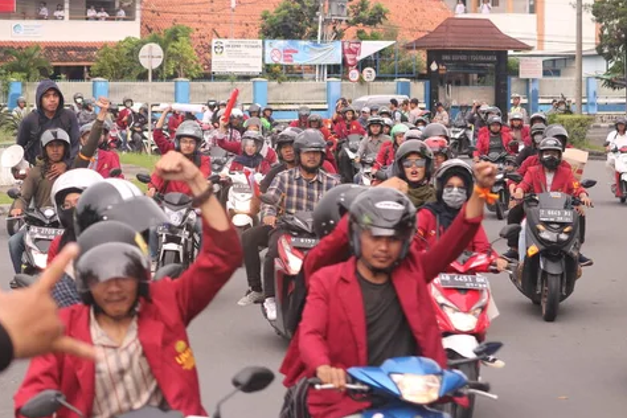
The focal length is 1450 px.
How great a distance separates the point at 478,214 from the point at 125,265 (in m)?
1.76

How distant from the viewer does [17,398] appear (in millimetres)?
5063

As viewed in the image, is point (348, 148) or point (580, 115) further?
point (580, 115)

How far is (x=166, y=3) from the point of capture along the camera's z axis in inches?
2854

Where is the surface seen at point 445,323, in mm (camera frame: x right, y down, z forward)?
(762, 663, 8410)

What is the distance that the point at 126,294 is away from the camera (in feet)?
16.7

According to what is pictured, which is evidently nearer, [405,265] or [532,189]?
[405,265]

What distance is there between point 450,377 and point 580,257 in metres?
8.55

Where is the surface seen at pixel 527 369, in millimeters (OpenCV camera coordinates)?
(1549, 1165, 10525)

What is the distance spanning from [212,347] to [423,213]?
8.44 ft

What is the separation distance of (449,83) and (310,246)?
182ft

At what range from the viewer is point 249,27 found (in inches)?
2899

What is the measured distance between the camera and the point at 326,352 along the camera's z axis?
18.9 feet

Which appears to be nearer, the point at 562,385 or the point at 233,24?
the point at 562,385

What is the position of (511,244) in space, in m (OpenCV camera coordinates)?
(1.95, 0.35, 14.31)

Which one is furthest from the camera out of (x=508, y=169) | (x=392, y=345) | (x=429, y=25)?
(x=429, y=25)

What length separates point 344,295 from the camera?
5.86 metres

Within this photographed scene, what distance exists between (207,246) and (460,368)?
9.25 ft

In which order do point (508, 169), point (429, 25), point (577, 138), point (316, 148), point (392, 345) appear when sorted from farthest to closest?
point (429, 25) → point (577, 138) → point (508, 169) → point (316, 148) → point (392, 345)

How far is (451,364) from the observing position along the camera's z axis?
592 cm

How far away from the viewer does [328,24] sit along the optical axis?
217 ft

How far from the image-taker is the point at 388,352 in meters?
5.88

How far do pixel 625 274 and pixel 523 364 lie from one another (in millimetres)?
5287
